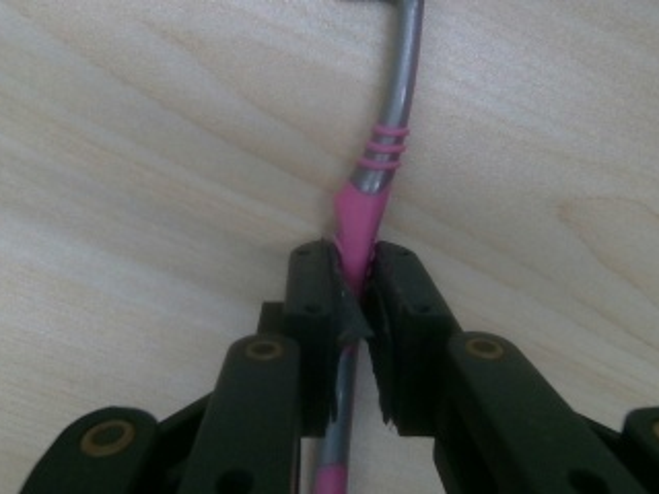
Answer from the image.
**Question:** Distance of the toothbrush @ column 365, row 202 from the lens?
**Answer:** 9 cm

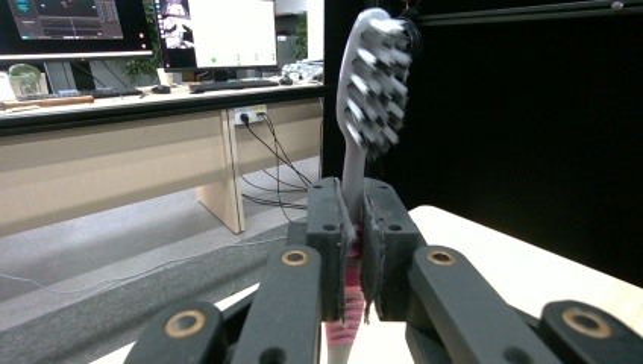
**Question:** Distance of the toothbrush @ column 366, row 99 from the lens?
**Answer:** 8 cm

